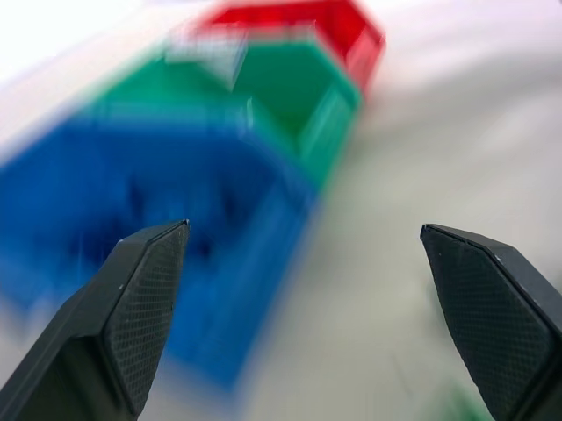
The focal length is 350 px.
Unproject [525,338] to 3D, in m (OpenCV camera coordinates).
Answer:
(0.044, 0.023, 0.061)

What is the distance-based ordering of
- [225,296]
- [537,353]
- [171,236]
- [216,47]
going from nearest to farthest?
[537,353] < [171,236] < [225,296] < [216,47]

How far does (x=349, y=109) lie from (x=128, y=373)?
24.1cm

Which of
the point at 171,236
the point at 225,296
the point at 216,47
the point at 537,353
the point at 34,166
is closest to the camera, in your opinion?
the point at 537,353

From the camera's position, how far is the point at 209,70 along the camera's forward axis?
0.983 ft

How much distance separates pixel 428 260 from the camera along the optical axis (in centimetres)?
9.9

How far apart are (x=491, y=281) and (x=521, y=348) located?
0.043 ft

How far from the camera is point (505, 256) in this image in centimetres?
7.2

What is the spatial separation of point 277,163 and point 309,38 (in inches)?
5.04

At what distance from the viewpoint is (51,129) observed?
8.01 inches

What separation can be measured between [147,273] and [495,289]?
0.070m

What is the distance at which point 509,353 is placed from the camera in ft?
0.212

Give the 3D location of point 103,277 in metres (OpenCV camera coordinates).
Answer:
(-0.034, 0.013, 0.065)

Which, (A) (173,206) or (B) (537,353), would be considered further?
(A) (173,206)

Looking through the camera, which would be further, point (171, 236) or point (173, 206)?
point (173, 206)

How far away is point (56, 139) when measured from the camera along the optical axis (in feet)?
0.676

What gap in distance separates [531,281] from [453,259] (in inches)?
0.80

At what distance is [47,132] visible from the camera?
0.662 feet

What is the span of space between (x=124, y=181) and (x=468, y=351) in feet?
0.726

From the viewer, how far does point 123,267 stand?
67mm

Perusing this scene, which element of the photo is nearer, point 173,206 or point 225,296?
point 225,296

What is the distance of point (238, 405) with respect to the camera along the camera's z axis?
5.63 inches

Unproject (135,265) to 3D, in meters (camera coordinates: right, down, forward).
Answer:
(-0.029, 0.011, 0.068)
